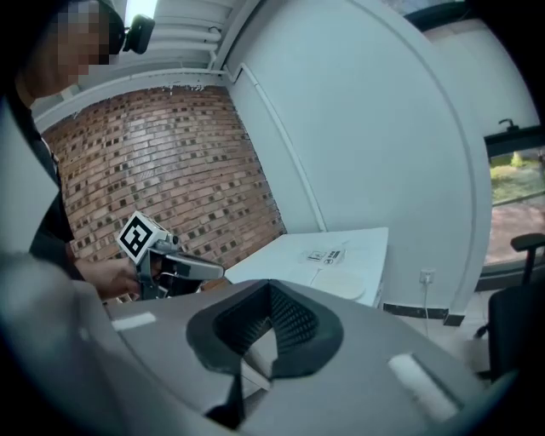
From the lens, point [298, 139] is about 77.6 centimetres away.
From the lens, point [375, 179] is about 53.5 centimetres away.
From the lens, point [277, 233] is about 116.3 centimetres away.
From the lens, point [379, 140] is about 44.7 centimetres away.
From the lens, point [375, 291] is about 26.0 centimetres away.
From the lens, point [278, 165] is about 98.4 centimetres away.
